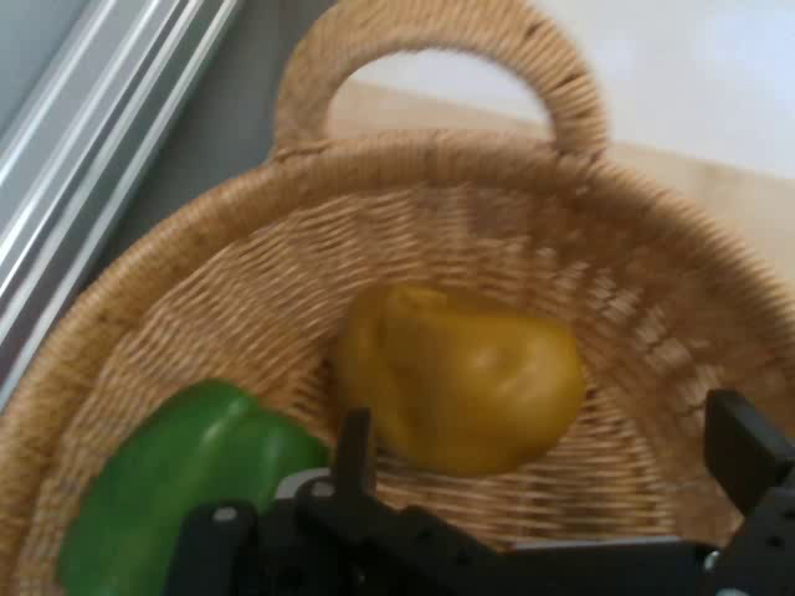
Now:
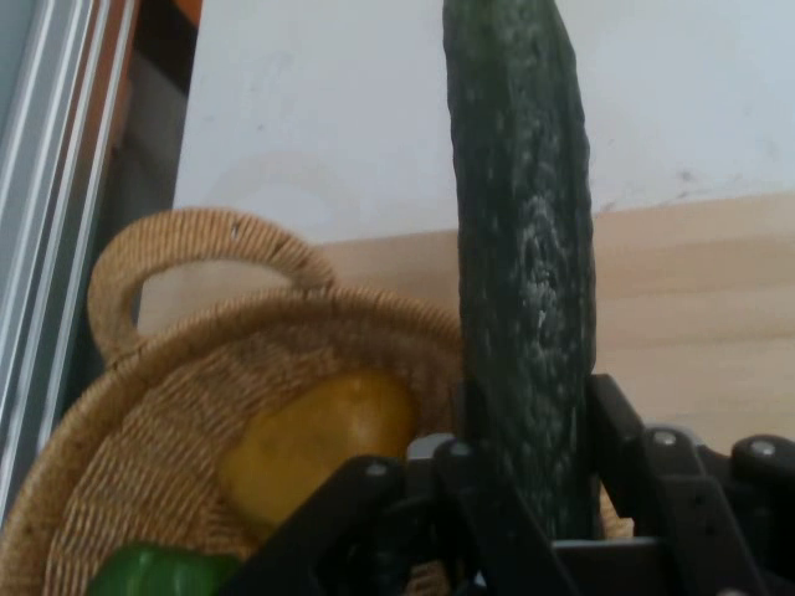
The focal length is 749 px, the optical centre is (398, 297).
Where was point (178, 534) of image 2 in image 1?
[254, 390]
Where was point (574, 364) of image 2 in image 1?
out of view
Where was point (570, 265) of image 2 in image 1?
out of view
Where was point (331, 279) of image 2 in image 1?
[599, 152]
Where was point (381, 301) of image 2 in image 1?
[662, 201]
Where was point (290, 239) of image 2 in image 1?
[585, 74]
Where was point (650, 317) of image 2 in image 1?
out of view
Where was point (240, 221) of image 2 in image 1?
[540, 24]
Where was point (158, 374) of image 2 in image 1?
[321, 191]
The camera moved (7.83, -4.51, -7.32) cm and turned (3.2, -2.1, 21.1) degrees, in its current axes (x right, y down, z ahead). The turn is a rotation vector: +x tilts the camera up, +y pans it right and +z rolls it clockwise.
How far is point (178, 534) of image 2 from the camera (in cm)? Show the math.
Same point in image 1: (254, 390)
Lens distortion: small
With the camera's turn undone = (254, 390) rotated by (-3.2, 2.1, -21.1) degrees = (331, 472)
Parallax in x = 331 - 178 = 153 px
Pixels from centre = 331 - 398 = -67 px
Depth = (focal length · move right - pixels from centre · move ahead) / parallax = (749 · 7.83 - (-67) · (-7.32)) / 153 = (5864.67 - 490.44) / 153 = 5374.23 / 153 = 35.1 cm
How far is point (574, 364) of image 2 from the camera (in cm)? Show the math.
Same point in image 1: out of view, so can't triangulate
Estimated depth ≈ 16.6 cm
